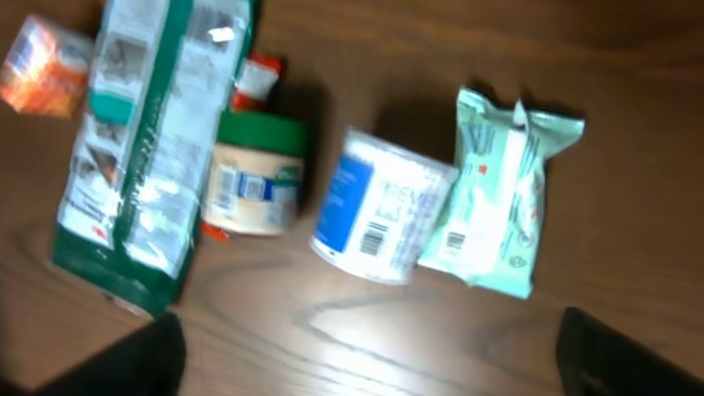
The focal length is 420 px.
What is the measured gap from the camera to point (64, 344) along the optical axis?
41.7cm

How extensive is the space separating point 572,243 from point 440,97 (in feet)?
0.47

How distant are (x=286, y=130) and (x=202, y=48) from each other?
12.0cm

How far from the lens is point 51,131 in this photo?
40.6 centimetres

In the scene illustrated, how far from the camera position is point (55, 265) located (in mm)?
413

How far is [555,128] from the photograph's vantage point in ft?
0.90

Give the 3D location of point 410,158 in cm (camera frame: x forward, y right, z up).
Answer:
(24.5, 3.5, 2.3)

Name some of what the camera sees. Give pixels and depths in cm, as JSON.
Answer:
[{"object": "mint wipes pack", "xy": [496, 196], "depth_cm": 27.4}, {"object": "blue-and-white tub", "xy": [373, 221], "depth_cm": 25.2}]

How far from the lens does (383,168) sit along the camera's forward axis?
0.25 m

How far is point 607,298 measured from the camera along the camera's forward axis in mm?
290

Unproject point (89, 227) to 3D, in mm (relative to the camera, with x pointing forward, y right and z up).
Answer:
(379, -234, -26)

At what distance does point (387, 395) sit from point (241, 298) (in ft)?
0.48

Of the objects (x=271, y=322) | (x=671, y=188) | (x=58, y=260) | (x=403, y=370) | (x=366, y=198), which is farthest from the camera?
(x=58, y=260)

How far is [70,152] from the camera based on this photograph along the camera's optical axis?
0.40 metres

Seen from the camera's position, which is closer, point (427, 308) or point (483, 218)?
point (483, 218)

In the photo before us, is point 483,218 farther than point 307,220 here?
No

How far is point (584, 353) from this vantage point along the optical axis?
0.270ft

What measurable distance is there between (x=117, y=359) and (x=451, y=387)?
300mm
